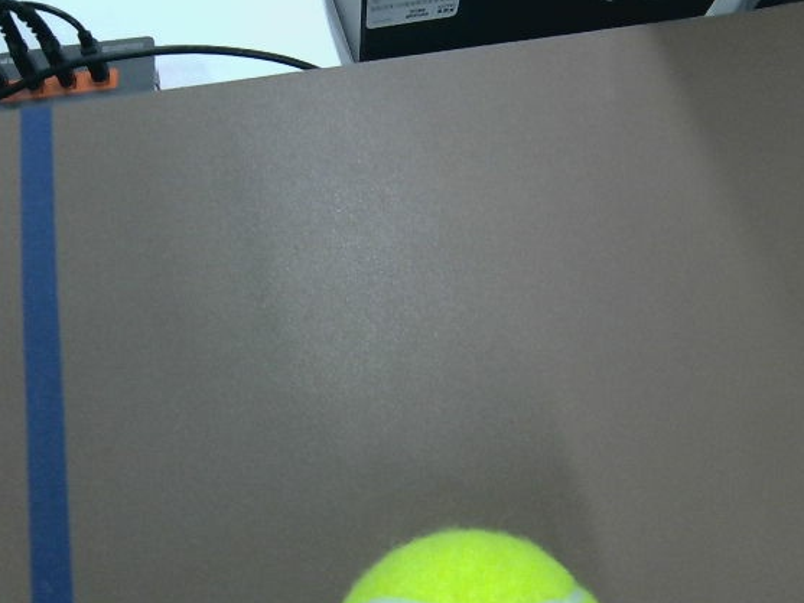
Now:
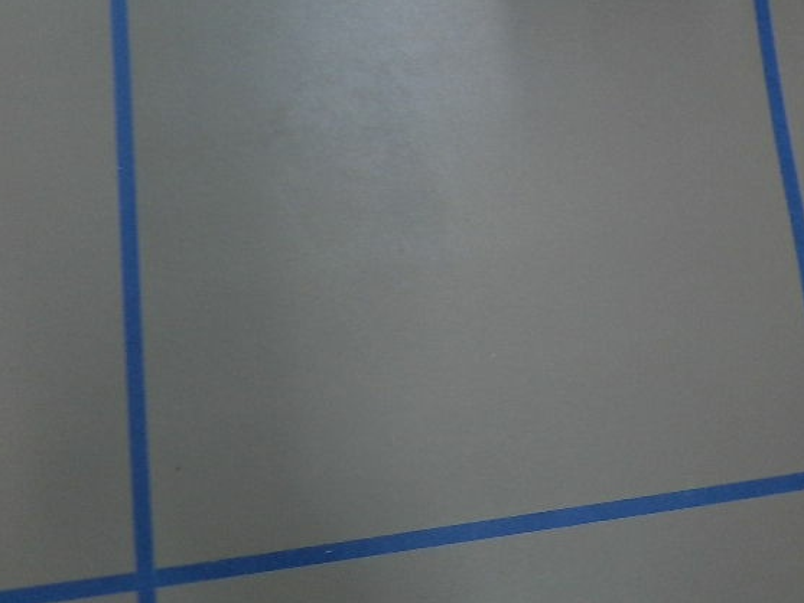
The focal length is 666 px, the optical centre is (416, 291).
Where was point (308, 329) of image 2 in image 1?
out of view
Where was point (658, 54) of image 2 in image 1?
out of view
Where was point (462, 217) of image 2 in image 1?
out of view
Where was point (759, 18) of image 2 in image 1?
out of view
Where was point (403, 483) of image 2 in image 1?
out of view
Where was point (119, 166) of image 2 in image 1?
out of view
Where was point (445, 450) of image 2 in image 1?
out of view
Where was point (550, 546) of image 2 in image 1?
out of view
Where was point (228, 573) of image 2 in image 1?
out of view
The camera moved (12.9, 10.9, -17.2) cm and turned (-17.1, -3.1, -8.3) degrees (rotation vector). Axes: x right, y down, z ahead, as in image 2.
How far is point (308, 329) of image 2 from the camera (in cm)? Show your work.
In image 1: out of view, so can't triangulate
Depth ≈ 37.0 cm
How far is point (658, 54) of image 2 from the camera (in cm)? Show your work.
In image 1: out of view, so can't triangulate
Depth ≈ 40.3 cm
